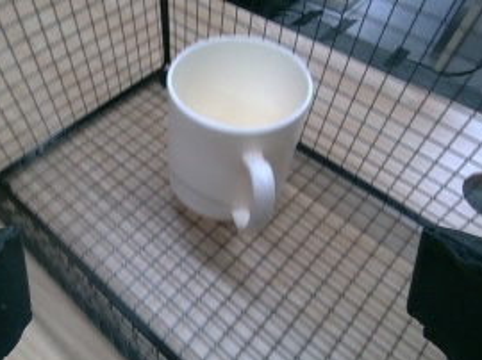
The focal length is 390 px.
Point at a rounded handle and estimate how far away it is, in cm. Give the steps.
Position in the image: (252, 216)
Edges: (253, 152), (253, 229)
Size in the image = 229 - 152 = 77 px
Actual size: about 4.0 cm
Distance from the camera = focal length * actual size / size in the image = 390 * 4.0 / 77 = 20.3 cm
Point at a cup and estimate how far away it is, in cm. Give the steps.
Position in the image: (240, 79)
Edges: (197, 213), (255, 38)
Size in the image = sqrt((255 - 197)^2 + (213 - 38)^2) = 184 px
Actual size: about 11.4 cm
Distance from the camera = focal length * actual size / size in the image = 390 * 11.4 / 184 = 24.2 cm
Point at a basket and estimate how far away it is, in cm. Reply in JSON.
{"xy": [257, 321], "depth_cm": 23.8}
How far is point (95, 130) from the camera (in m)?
0.328
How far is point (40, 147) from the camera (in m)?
0.312
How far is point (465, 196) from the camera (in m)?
0.287
